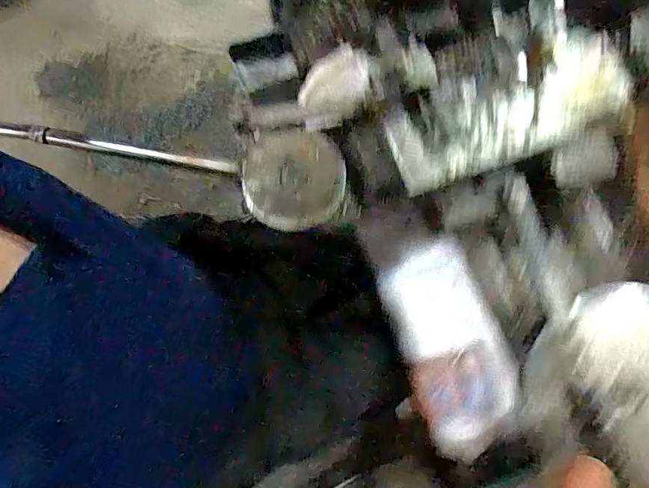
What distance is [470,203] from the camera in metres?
0.479

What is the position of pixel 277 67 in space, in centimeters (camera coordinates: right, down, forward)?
(-7.4, -27.9, 72.5)

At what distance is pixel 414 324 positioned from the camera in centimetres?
58.6

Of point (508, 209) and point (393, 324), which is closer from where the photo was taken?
point (508, 209)

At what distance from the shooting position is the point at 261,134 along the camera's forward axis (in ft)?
1.506

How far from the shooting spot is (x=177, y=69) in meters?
1.429

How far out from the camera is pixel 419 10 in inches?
20.33

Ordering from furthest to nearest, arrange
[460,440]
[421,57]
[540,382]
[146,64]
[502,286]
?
[146,64]
[460,440]
[502,286]
[540,382]
[421,57]

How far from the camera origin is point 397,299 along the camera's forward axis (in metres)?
0.598

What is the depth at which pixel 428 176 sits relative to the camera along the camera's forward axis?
1.409ft

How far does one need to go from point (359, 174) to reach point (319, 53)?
0.999ft

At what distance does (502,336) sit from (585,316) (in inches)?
4.12

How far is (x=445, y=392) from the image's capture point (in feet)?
1.857

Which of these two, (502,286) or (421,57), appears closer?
(421,57)

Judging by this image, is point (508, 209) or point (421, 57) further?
point (508, 209)

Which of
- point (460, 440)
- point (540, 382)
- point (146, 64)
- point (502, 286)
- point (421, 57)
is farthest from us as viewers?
point (146, 64)

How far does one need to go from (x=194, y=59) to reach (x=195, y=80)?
73 millimetres

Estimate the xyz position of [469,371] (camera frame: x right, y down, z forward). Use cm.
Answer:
(17.4, 15.2, 55.5)

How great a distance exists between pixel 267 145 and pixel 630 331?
0.398 meters

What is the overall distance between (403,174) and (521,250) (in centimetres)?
15.8

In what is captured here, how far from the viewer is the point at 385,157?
45.0 centimetres

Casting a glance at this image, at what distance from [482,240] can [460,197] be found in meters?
0.055

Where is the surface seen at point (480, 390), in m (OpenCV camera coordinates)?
(0.185, 0.174, 0.551)
